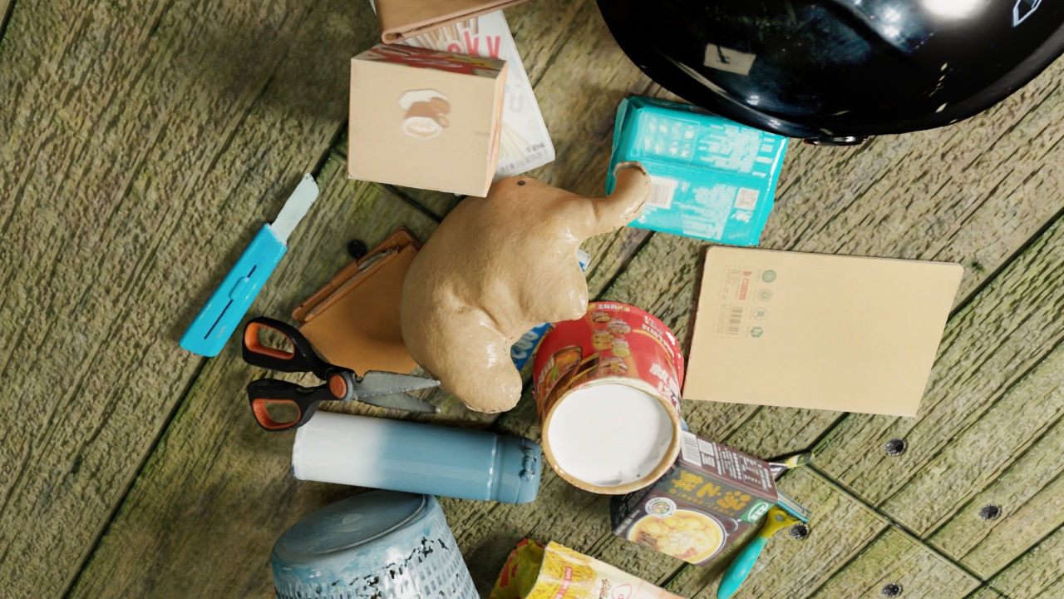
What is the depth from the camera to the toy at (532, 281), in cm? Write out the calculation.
Edges: (638, 165), (461, 401)
Real size parallel to the image plane ≈ 21.8 cm
Apparent size = √((638 − 461)² + (401 − 165)²) = 295 px
Focal length ≈ 760 px
Distance = focal length × real size ÷ apparent size = 760 × 21.8 ÷ 295 = 56.2 cm
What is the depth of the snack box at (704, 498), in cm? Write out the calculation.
Edges: (643, 546), (743, 453)
Real size parallel to the image plane ≈ 12.3 cm
Apparent size = √((743 − 643)² + (546 − 453)²) = 137 px
Distance = focal length × real size ÷ apparent size = 760 × 12.3 ÷ 137 = 68.2 cm
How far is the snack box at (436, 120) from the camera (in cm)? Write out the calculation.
Edges: (348, 120), (501, 120)
Real size parallel to the image plane ≈ 10.4 cm
Apparent size = 501 − 348 = 153 px
Distance = focal length × real size ÷ apparent size = 760 × 10.4 ÷ 153 = 51.7 cm
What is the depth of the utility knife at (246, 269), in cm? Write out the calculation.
Edges: (315, 182), (192, 353)
Real size parallel to the image plane ≈ 17.8 cm
Apparent size = √((315 − 192)² + (353 − 182)²) = 211 px
Distance = focal length × real size ÷ apparent size = 760 × 17.8 ÷ 211 = 64.1 cm
